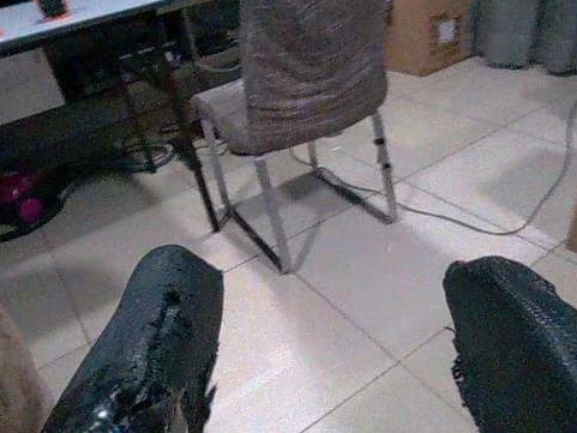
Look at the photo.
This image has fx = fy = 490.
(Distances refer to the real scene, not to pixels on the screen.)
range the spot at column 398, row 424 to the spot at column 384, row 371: 11.3 cm.
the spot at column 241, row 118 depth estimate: 117.3 cm.
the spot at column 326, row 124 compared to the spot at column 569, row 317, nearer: The spot at column 569, row 317.
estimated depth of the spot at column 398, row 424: 88.3 cm.
